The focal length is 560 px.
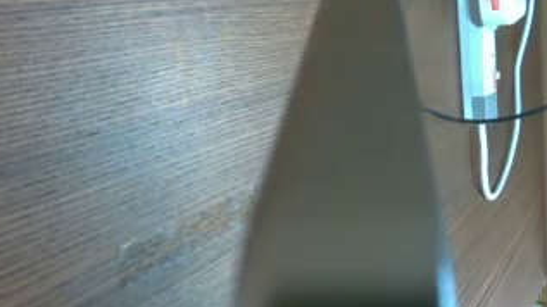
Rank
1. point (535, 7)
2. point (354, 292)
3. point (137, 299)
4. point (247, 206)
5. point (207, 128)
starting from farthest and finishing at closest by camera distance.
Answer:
point (535, 7), point (247, 206), point (207, 128), point (137, 299), point (354, 292)

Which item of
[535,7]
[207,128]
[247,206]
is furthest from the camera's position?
[535,7]

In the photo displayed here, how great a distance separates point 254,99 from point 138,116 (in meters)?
0.073

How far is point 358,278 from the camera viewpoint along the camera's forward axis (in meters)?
0.047

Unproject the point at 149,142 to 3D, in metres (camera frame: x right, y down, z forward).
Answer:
(-0.050, -0.005, 0.242)

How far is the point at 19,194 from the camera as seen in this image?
0.659ft

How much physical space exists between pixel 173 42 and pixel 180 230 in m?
0.082

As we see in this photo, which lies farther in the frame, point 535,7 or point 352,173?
point 535,7

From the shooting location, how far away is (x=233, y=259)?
282 mm

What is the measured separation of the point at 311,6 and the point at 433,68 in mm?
194

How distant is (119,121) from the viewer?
0.758ft

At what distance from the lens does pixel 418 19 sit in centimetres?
45.6

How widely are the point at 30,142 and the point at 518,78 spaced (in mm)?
656

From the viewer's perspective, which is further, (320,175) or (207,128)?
(207,128)

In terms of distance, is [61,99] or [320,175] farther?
[61,99]

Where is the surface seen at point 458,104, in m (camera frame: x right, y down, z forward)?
(0.183, -0.049, 0.535)

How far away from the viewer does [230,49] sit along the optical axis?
280 mm

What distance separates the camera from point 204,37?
0.874ft

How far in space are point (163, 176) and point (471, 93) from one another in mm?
392

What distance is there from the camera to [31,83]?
0.668 ft

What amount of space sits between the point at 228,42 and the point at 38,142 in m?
0.106

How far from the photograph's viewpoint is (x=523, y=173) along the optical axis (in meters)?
0.758

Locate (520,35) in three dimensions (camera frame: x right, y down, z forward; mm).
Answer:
(335, -161, 721)
